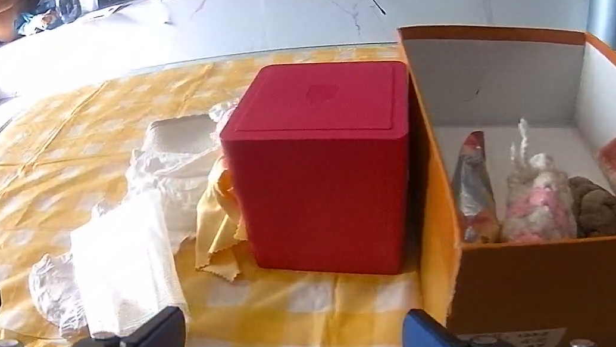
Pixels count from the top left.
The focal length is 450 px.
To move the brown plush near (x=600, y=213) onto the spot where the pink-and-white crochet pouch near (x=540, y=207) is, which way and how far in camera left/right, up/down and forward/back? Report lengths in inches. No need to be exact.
left by 3 inches, up by 0 inches, back by 1 inch
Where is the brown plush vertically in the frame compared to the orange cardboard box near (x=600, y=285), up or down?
up
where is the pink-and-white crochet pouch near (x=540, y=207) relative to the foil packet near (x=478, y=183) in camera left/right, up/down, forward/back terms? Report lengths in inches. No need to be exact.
right by 1 inch, down by 1 inch, back by 2 inches
